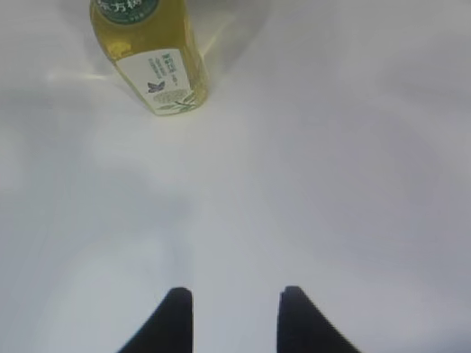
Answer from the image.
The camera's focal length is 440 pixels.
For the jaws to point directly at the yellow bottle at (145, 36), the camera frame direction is up.
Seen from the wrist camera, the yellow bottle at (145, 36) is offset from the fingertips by 55 mm left.
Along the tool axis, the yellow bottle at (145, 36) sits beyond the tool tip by 200 mm.
